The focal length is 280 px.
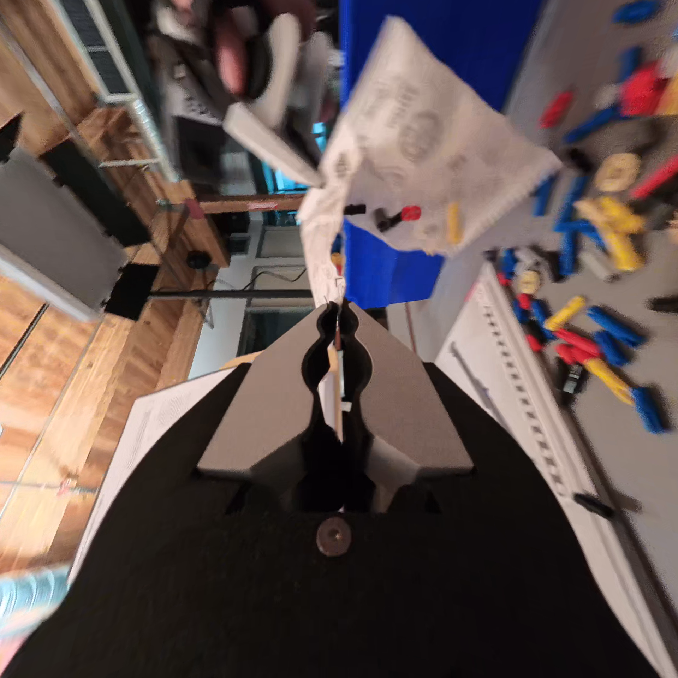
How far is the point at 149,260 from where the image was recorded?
3674 mm

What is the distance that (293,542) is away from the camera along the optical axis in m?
0.049

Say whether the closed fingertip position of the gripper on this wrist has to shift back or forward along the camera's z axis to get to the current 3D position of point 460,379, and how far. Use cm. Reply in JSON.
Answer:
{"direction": "forward", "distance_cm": 10.1}

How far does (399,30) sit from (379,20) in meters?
0.052

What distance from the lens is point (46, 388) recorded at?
100.60 inches

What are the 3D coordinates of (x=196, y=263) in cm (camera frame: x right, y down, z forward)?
(-241.0, -127.8, 482.3)

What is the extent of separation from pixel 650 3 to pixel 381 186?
10.3 cm

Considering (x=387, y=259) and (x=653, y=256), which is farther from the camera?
(x=387, y=259)

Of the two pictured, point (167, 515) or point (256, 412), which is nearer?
point (167, 515)

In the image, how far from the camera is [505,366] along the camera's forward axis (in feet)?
0.603

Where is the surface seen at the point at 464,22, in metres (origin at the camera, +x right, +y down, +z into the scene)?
(0.065, -0.162, 0.146)

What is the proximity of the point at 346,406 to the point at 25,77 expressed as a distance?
412.2cm

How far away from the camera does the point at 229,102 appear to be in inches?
6.25

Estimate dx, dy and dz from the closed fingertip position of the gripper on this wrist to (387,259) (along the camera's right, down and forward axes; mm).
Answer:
(48, -65, 128)

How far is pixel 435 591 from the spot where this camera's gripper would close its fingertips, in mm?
122

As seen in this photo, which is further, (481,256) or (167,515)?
(481,256)

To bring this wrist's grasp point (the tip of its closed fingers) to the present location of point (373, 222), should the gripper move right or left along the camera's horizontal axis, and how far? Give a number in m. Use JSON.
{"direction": "right", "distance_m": 0.020}

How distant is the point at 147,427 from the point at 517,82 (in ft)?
2.120

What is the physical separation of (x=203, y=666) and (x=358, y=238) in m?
0.258

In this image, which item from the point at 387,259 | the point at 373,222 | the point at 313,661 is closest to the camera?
the point at 313,661

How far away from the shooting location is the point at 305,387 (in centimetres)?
8.5

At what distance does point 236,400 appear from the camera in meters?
0.082

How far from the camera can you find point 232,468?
0.210ft

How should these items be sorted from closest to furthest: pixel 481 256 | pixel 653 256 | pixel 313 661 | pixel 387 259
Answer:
pixel 313 661 → pixel 653 256 → pixel 481 256 → pixel 387 259

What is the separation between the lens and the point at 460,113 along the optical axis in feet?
0.406

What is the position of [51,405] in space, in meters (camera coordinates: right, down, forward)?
(-2.619, 0.610, 2.594)

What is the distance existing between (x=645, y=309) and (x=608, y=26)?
115mm
